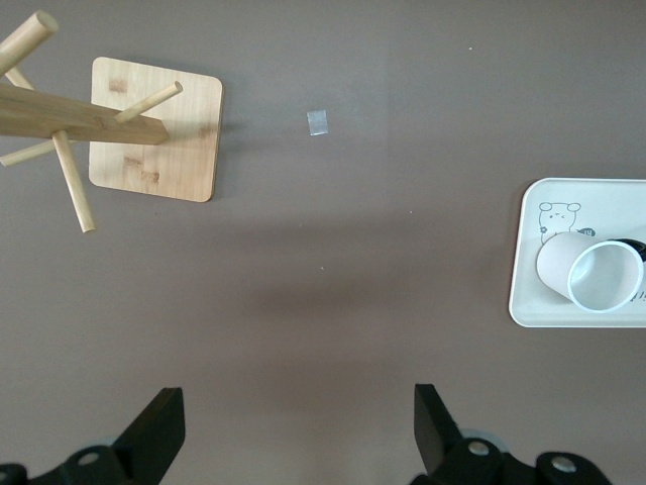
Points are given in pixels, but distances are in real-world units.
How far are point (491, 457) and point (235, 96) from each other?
0.497 meters

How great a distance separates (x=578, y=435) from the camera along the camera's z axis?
0.630 metres

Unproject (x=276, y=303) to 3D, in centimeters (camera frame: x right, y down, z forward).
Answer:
(-7.2, 8.2, 56.4)

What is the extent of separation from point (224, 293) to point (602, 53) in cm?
59.6

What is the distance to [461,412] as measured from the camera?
613 mm

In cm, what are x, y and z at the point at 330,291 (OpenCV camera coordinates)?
(0.6, 6.4, 56.2)

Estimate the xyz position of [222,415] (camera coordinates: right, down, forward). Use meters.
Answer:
(-0.160, 0.261, 0.602)

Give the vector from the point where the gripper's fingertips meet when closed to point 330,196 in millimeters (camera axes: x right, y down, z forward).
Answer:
(16, -131, 368)

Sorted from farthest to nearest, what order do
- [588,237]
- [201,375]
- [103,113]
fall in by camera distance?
[201,375] → [588,237] → [103,113]

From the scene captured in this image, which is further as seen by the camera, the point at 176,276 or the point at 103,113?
the point at 176,276

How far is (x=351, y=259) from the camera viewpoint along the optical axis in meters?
0.553

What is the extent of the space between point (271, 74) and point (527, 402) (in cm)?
61.8

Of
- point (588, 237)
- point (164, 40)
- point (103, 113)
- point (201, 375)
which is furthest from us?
point (201, 375)

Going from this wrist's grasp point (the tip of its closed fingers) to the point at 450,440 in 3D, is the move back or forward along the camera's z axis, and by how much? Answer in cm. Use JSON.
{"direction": "back", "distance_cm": 5.1}

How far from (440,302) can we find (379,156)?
9.05 inches

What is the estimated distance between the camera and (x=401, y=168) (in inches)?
20.74

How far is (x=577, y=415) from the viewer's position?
0.622 metres

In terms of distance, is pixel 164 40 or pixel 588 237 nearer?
pixel 164 40

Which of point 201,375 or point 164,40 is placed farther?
point 201,375

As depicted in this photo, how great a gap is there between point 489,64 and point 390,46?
13.1 centimetres

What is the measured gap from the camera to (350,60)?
49.5cm

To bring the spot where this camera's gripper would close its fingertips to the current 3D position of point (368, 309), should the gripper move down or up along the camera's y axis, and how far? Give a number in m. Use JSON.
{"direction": "down", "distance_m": 0.029}

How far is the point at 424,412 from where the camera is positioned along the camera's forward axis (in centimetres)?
13.1

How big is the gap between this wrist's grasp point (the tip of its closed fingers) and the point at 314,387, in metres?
0.457

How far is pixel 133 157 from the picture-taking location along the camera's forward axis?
0.508m

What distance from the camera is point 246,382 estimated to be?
23.23 inches

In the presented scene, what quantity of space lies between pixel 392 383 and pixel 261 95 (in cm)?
45.4
